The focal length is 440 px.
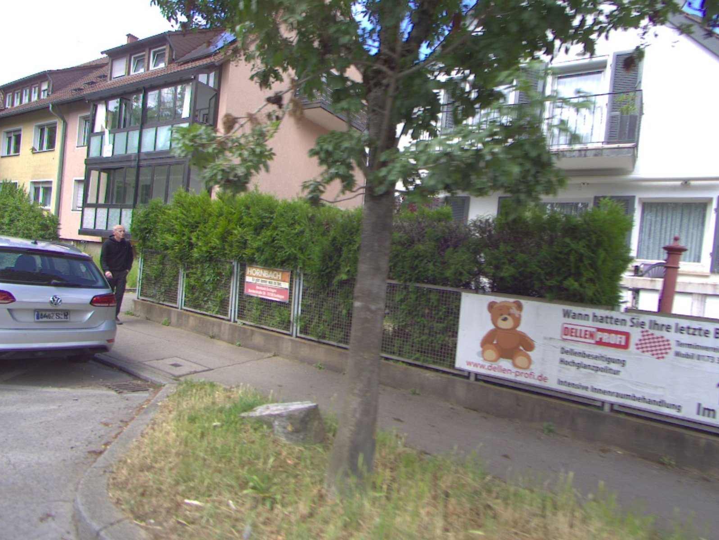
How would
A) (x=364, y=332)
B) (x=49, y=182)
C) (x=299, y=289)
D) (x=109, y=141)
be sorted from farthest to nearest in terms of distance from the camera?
(x=49, y=182) > (x=109, y=141) > (x=299, y=289) > (x=364, y=332)

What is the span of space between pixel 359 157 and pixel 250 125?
58 cm

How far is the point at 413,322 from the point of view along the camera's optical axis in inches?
233

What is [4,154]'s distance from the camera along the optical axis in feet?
82.7

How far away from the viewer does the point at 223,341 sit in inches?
299

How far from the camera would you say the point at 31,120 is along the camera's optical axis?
23163mm

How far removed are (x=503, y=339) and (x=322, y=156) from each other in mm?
3494

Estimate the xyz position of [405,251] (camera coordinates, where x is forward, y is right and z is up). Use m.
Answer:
(5.86, 0.61, 0.24)

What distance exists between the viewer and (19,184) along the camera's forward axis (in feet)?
77.7

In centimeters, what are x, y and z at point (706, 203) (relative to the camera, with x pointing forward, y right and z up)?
(819, 644, 120)

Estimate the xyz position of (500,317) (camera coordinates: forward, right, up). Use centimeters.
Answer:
(507, 162, -52)

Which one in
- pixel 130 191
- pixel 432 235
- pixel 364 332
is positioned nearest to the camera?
pixel 364 332

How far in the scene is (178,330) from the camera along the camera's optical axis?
323 inches

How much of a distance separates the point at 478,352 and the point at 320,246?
256 cm

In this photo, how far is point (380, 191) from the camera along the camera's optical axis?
2516 mm

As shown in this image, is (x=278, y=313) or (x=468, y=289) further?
(x=278, y=313)

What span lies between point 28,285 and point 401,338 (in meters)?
4.61

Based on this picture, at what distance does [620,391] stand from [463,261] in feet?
6.70

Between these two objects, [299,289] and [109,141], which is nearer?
[299,289]

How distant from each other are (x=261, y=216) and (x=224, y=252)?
3.52 feet

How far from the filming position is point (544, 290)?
211 inches

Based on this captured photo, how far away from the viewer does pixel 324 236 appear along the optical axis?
6506 millimetres

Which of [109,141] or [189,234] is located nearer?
[189,234]
